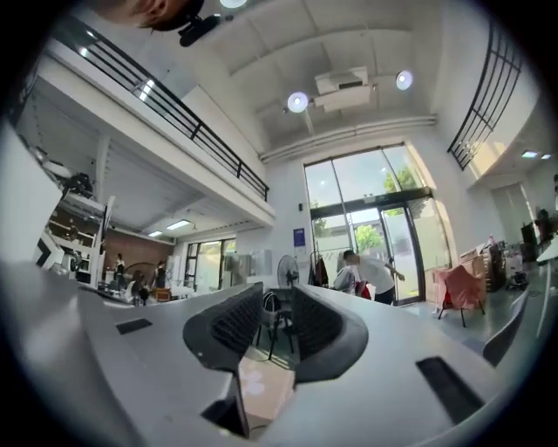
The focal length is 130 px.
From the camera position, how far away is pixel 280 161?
14.704ft

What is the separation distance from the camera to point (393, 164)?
2995mm

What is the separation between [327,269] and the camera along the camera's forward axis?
2950 mm

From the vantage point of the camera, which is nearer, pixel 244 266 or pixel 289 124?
pixel 244 266

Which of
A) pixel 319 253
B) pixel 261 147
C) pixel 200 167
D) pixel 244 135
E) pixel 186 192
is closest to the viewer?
pixel 200 167

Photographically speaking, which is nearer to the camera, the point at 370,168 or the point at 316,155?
the point at 370,168

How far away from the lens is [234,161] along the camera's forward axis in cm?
287.0

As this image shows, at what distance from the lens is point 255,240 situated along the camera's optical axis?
3.866m

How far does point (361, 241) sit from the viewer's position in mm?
2930

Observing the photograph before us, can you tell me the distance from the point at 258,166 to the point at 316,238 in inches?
115.60

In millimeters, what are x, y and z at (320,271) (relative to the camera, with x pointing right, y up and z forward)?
(844, -1022, 2557)

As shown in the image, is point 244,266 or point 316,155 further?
point 316,155

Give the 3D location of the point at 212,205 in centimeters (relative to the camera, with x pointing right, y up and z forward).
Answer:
(-158.0, 37.1, 291.3)

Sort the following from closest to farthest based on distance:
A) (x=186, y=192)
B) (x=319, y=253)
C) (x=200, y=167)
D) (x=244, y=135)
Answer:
(x=200, y=167) → (x=186, y=192) → (x=319, y=253) → (x=244, y=135)

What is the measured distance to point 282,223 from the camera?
366.1 cm

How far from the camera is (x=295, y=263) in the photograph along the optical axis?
299.0cm

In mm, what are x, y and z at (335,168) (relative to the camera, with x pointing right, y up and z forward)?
(1749, 1666, 3794)

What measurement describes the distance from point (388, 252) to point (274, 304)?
2850 mm

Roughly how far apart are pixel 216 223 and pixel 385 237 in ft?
15.931

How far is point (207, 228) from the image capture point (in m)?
4.575

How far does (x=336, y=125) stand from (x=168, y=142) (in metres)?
4.688

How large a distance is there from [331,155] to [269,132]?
2.435 meters

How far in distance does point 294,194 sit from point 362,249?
2344mm
